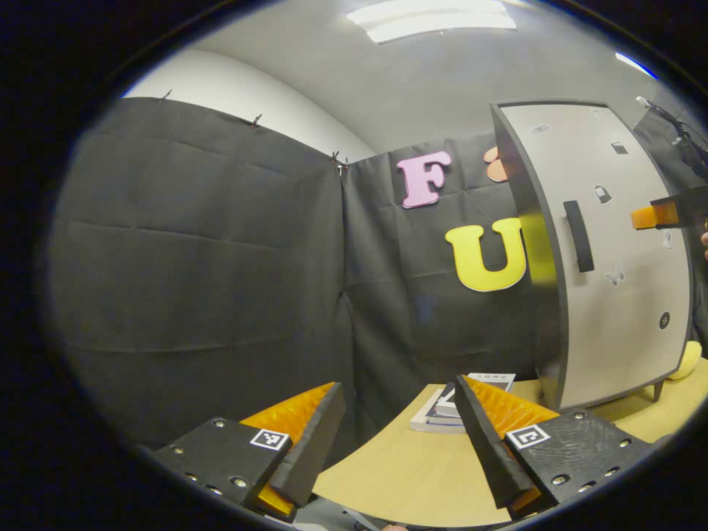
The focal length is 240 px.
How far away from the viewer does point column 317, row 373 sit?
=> 920 mm
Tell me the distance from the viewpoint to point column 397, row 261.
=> 1151 mm
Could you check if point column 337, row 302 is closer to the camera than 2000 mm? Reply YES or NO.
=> YES
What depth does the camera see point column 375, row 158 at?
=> 1321 mm
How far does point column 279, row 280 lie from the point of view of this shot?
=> 911 mm
